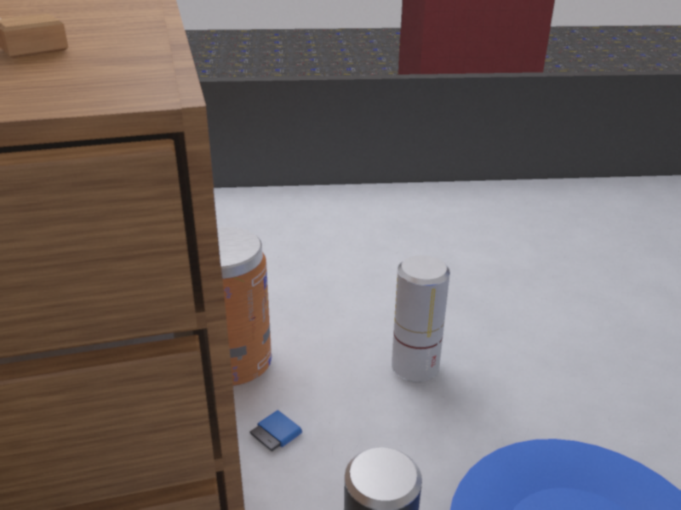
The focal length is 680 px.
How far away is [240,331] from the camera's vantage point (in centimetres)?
68.7

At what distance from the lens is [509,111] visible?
3.635 ft

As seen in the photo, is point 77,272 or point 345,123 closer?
point 77,272

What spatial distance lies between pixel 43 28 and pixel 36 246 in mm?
104

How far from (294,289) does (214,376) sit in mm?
598

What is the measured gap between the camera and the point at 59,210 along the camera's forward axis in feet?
0.720

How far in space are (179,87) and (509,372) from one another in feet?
1.951

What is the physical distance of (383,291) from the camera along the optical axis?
0.883 metres

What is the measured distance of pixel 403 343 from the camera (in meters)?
0.712

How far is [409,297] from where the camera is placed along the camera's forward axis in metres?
0.677

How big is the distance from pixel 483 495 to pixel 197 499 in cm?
36.0

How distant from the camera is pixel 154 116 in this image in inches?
8.82

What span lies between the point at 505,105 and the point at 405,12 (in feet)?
5.589

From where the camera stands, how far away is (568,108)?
1113mm

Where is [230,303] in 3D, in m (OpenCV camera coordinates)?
(-0.108, 0.048, 0.665)

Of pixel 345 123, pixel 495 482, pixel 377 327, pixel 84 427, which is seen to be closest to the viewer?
pixel 84 427

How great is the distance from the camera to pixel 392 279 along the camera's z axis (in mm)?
907

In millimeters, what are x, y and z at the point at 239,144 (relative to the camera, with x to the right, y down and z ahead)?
(-163, -180, 1098)

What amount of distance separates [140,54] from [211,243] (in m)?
0.089

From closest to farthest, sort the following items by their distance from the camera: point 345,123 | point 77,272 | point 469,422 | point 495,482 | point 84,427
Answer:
point 77,272 → point 84,427 → point 495,482 → point 469,422 → point 345,123

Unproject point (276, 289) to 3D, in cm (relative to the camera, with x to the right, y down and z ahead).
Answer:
(-8.4, 4.5, 88.4)

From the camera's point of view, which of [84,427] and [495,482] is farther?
[495,482]
